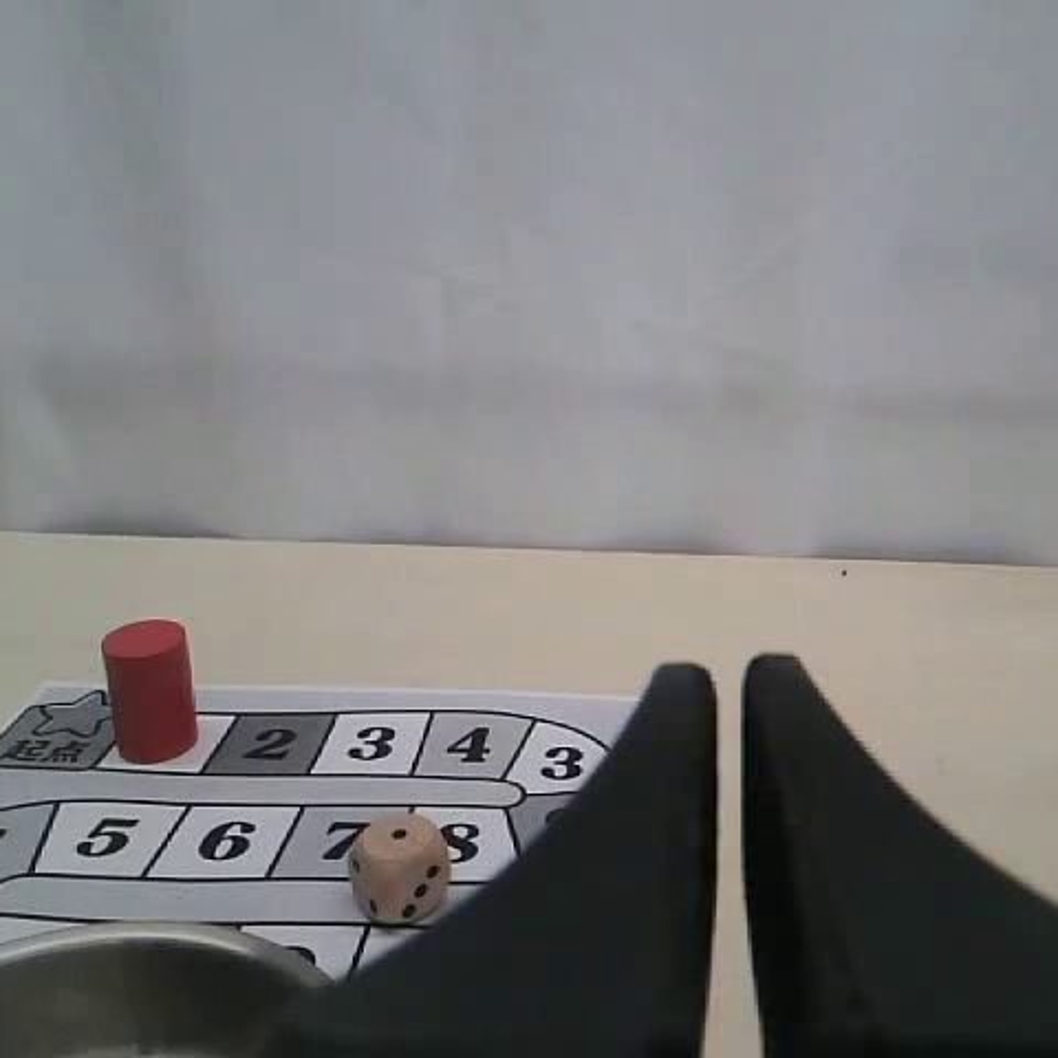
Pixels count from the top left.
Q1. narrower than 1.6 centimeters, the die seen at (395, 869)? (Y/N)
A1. N.

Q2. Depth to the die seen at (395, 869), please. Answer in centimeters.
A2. 39.9 centimeters.

